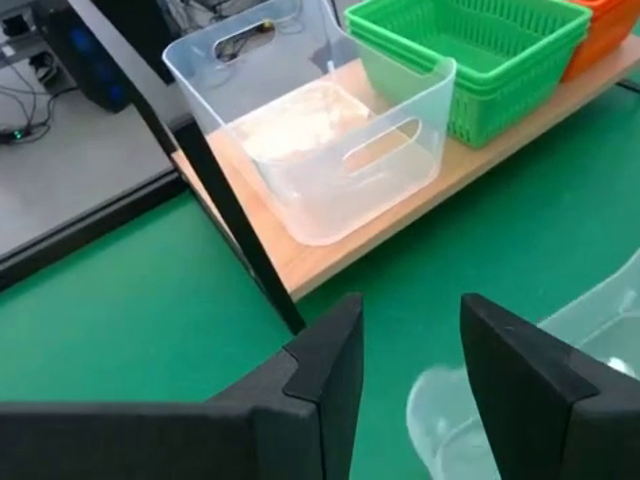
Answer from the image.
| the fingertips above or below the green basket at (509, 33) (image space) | below |
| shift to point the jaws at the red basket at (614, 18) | 19 centimeters to the right; 10 centimeters up |
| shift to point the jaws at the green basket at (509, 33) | 11 centimeters to the right; 9 centimeters up |
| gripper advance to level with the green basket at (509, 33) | 30 centimeters |
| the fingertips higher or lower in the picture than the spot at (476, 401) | higher |
